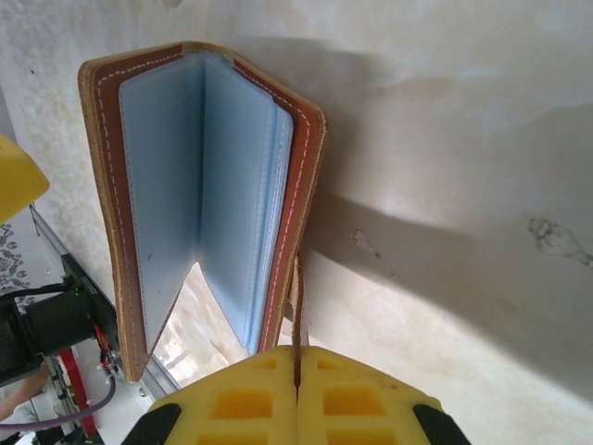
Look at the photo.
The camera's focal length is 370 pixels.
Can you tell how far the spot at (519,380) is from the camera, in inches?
approximately 3.6 inches

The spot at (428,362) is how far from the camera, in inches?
approximately 4.3 inches

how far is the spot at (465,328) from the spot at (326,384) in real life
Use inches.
approximately 1.9 inches

